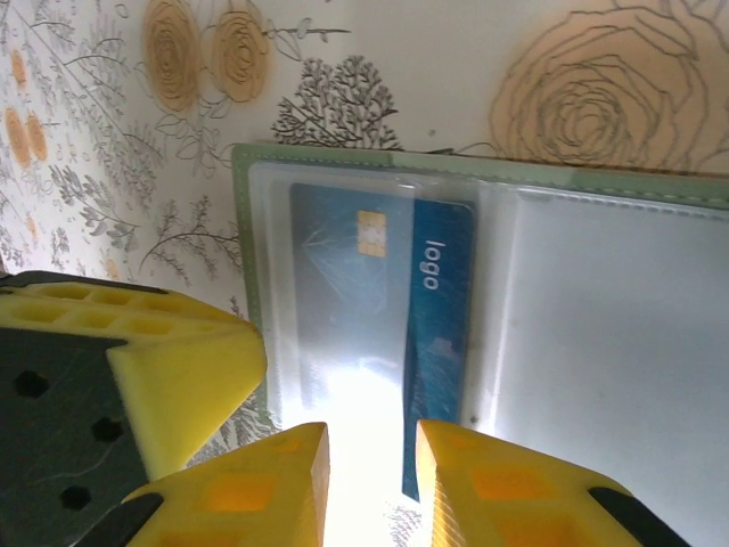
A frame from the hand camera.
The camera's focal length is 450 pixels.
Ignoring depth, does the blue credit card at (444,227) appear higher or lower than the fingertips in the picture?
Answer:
Higher.
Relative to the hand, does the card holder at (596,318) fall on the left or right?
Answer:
Right.
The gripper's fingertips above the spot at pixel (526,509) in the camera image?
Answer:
Yes.
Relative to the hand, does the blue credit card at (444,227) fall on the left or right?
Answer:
Right.
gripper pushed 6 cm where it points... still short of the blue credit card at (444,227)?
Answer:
No.
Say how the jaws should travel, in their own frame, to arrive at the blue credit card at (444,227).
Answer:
Right 1.6 cm, up 3.9 cm, forward 2.4 cm.
